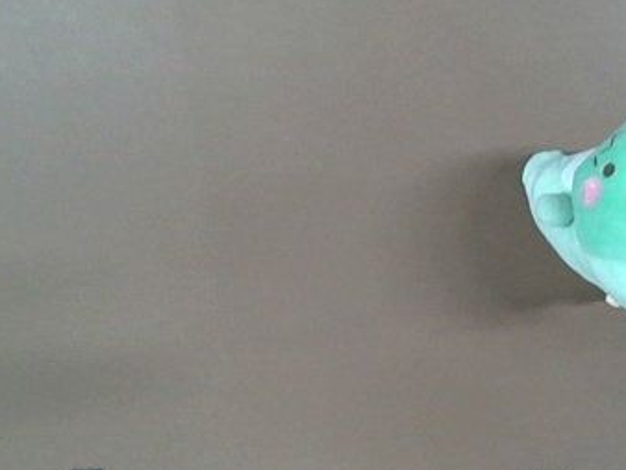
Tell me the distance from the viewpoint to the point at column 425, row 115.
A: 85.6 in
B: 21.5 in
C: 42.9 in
B: 21.5 in
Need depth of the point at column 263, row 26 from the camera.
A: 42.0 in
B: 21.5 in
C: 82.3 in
B: 21.5 in
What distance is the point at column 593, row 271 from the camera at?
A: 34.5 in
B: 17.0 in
B: 17.0 in
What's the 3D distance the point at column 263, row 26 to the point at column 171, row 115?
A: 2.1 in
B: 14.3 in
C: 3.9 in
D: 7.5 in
C: 3.9 in
